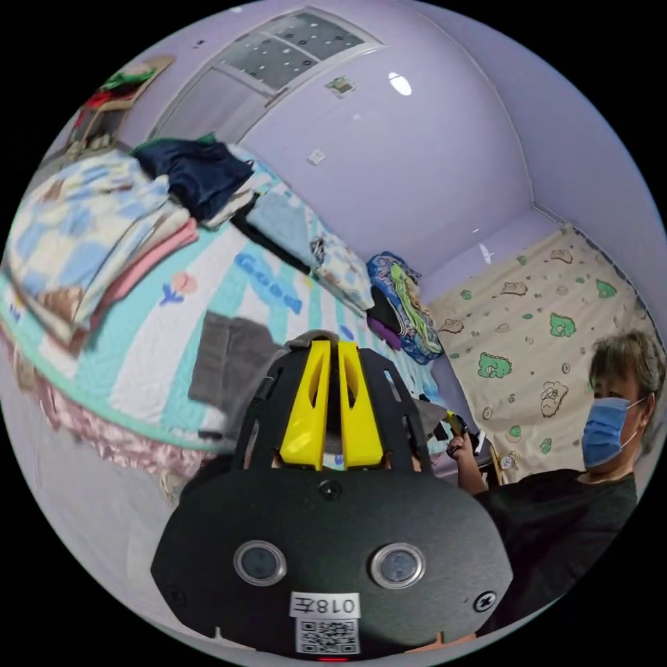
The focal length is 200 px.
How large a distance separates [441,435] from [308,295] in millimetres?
1511

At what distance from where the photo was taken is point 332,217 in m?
1.891

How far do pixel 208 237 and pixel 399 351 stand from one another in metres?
1.527

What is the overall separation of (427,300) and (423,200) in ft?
4.067

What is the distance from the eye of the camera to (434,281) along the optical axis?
7.932 feet

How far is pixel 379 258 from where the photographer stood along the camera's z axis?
2199 mm

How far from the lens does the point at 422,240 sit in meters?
2.167

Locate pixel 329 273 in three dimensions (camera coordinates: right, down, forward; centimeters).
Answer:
(-3.1, -33.6, 97.2)

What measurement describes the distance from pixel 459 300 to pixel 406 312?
83.0 centimetres

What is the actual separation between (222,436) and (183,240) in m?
0.499

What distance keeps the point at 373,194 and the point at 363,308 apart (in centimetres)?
145.4

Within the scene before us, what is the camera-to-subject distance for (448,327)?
194.5 centimetres

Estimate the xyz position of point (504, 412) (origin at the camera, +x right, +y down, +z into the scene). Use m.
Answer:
(1.467, 0.641, 1.244)

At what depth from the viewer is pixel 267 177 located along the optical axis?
125.2 cm

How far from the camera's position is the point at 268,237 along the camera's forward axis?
2.471 ft

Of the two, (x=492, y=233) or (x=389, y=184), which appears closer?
(x=389, y=184)

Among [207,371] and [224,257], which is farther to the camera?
[224,257]

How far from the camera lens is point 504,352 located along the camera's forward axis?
1.404 m

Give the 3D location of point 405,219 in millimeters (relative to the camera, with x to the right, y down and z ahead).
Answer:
(815, -1388, 1951)

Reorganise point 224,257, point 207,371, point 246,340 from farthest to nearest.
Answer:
1. point 224,257
2. point 246,340
3. point 207,371

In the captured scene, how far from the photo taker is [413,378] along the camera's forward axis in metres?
1.571

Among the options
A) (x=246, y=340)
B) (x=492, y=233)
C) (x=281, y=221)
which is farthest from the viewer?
(x=492, y=233)
